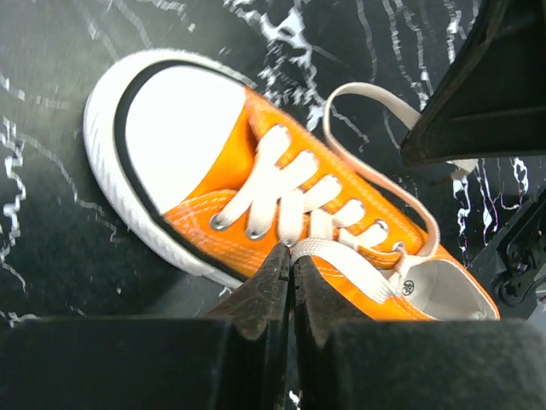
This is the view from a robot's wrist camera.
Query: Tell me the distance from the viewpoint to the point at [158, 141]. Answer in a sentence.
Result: In camera coordinates, the point at [158, 141] has a depth of 140 mm.
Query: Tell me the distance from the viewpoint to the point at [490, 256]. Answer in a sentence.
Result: In camera coordinates, the point at [490, 256] has a depth of 349 mm.
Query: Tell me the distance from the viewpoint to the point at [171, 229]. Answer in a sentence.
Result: In camera coordinates, the point at [171, 229] has a depth of 151 mm.
